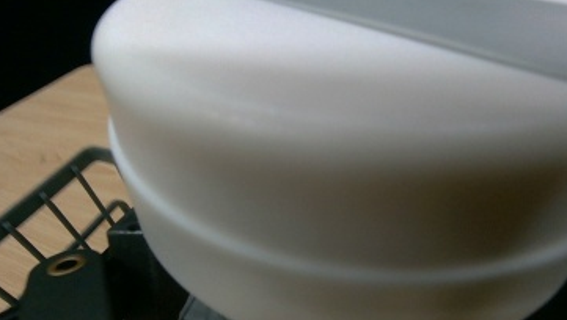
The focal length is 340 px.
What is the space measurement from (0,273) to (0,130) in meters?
0.238

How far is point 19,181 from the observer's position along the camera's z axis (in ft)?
1.131

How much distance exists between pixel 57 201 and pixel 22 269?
0.226ft

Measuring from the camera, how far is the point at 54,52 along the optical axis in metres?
0.843

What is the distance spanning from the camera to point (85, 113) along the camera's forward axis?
433 mm

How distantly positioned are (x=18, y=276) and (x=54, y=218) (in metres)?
0.054

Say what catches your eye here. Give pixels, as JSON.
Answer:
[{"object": "white container", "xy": [362, 178]}]

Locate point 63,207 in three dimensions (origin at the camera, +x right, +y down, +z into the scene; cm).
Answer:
(-19.3, 4.2, 30.7)

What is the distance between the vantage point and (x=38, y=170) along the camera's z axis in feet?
1.164

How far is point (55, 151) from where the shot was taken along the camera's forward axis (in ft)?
1.239

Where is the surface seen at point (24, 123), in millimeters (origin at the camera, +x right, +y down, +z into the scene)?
(-315, -45, 432)

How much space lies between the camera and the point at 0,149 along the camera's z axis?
1.280ft

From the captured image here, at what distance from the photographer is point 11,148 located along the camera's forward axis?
0.390 m

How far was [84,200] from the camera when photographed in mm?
313
